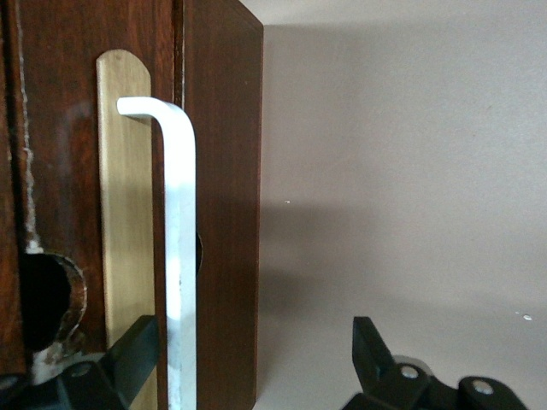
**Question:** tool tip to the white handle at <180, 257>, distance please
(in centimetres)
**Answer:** 5.8

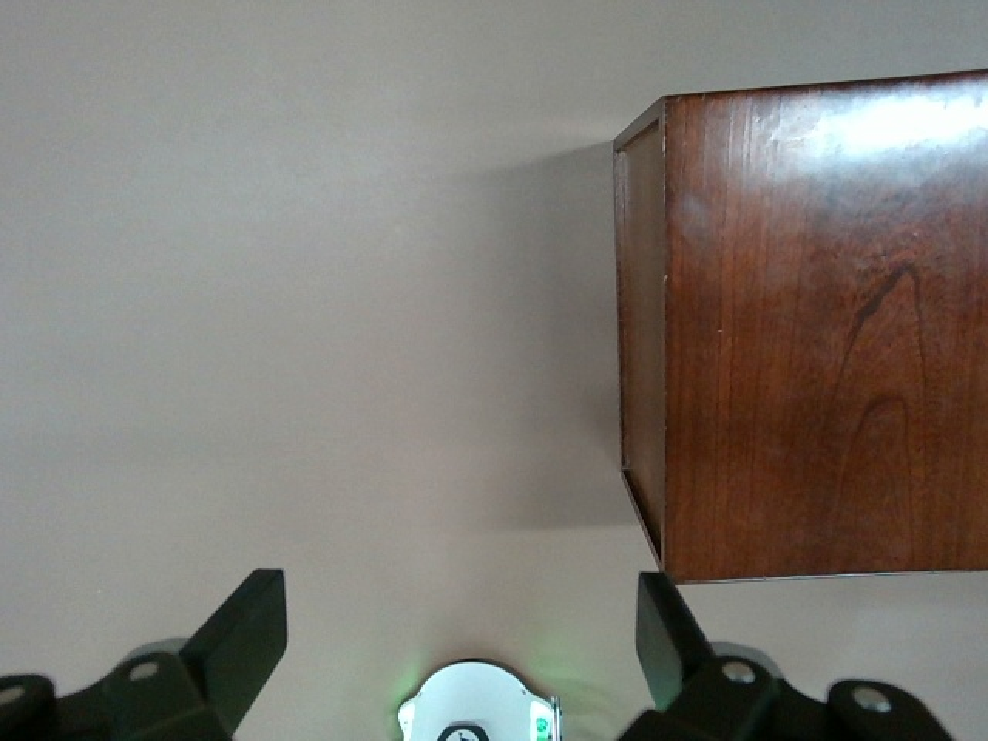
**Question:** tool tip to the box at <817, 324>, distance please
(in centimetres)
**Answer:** 34.0

